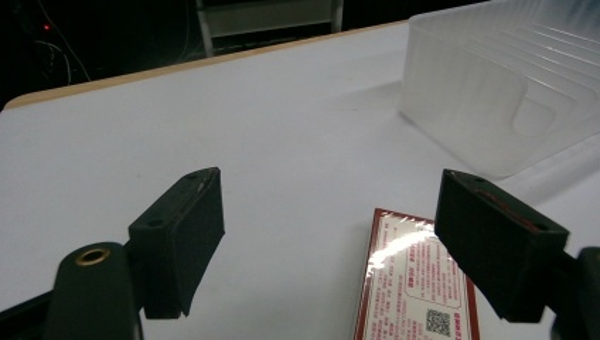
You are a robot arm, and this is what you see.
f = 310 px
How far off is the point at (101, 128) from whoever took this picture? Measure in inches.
12.4 inches.
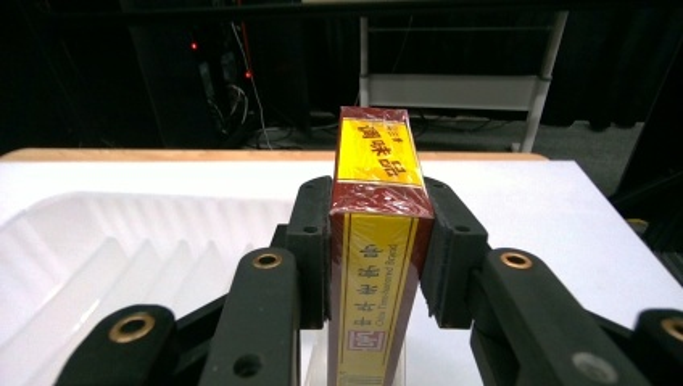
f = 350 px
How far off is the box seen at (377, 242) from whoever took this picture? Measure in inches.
3.0 inches.
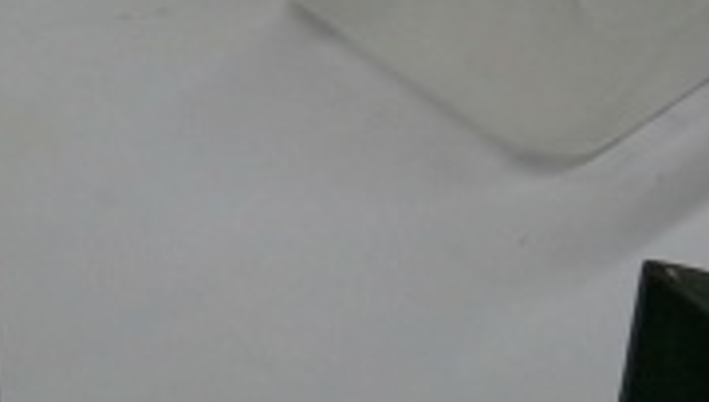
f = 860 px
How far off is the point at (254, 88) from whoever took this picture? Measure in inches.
11.0 inches.
